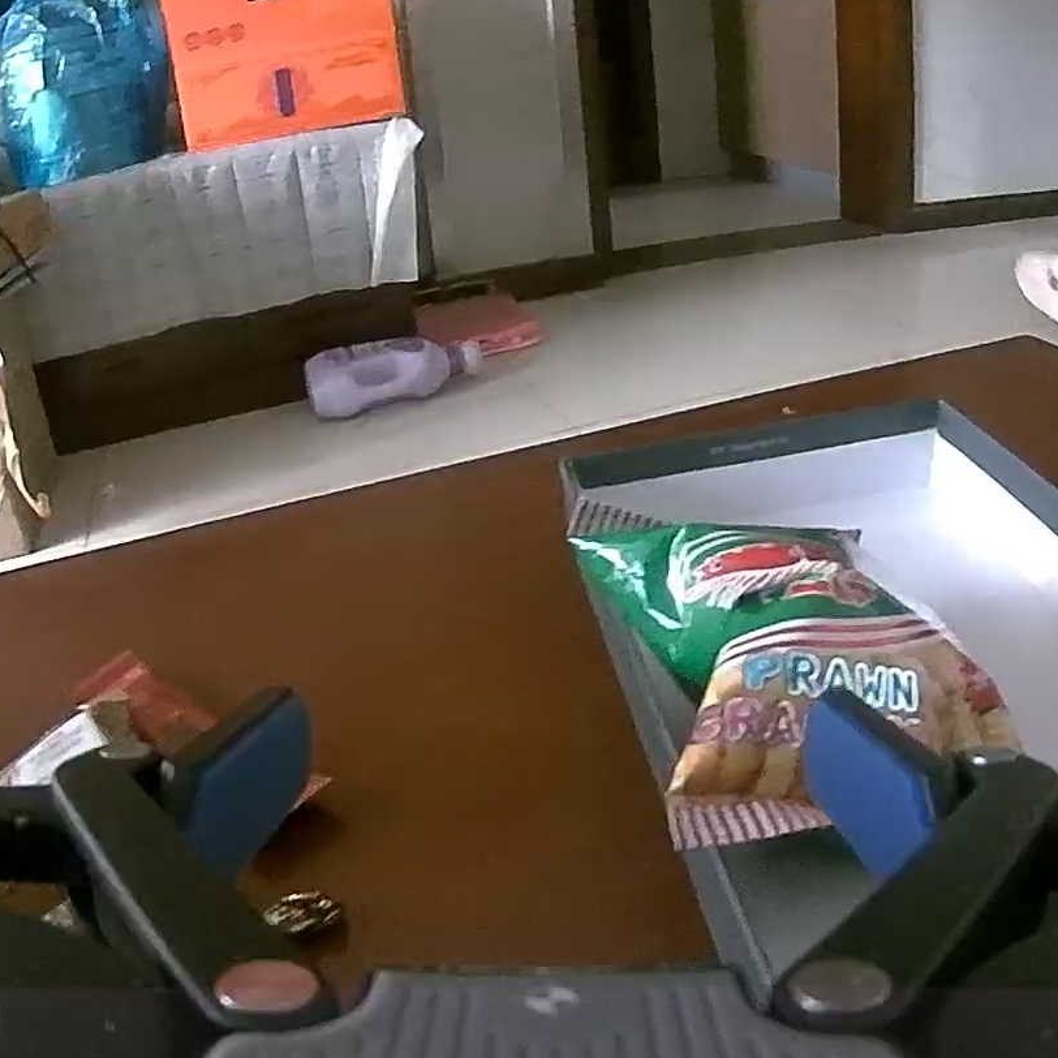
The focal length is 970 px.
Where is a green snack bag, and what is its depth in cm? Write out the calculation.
Position in the image: (692, 586)
Endpoints: (626, 620), (851, 533)
Apparent size = √((851 - 626)² + (620 - 533)²) = 241 px
Actual size ≈ 7.2 cm
Distance = focal length · actual size / apparent size = 970 · 7.2 / 241 = 29.0 cm
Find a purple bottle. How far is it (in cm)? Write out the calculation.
Position in the image: (344, 381)
Endpoints: (308, 389), (482, 355)
Apparent size = √((482 - 308)² + (389 - 355)²) = 177 px
Actual size ≈ 35.3 cm
Distance = focal length · actual size / apparent size = 970 · 35.3 / 177 = 193.5 cm
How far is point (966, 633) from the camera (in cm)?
32.6
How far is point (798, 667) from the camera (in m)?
0.226
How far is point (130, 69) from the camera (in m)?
1.621
